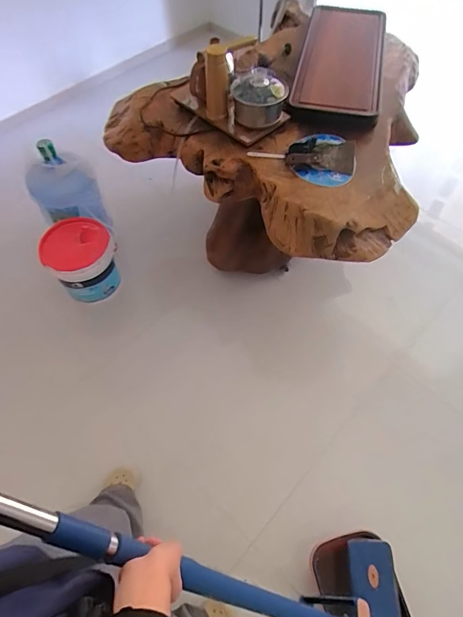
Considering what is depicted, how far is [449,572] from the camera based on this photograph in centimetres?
125.7

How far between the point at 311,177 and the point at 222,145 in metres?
0.30

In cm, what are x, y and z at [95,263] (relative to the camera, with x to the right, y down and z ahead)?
(-49.8, -16.3, 143.5)

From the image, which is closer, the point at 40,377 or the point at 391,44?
the point at 391,44

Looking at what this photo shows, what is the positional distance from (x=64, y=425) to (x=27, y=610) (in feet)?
5.50

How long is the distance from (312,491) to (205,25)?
2.64m

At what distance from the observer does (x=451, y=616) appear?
119.3cm

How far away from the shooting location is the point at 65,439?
6.230 ft

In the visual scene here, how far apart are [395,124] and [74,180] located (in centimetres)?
117.0

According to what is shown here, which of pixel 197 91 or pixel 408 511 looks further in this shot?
pixel 408 511

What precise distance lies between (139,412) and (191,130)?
1.29 meters

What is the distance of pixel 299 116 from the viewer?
1249mm

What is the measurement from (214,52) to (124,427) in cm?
158.6

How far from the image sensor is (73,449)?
74.09 inches

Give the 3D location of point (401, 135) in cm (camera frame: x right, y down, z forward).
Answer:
(58.1, -59.3, 134.5)

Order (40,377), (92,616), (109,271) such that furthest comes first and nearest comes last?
(40,377)
(109,271)
(92,616)

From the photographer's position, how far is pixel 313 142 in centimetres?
115.4

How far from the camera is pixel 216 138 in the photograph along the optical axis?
123.5cm

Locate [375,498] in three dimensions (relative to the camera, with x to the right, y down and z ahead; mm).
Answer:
(547, 721, 1487)

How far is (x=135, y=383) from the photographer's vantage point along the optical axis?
1.92 m

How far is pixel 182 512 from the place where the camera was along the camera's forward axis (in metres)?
1.71

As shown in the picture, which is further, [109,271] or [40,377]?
[40,377]

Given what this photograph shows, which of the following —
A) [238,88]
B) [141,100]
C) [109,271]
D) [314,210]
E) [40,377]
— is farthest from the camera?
[40,377]
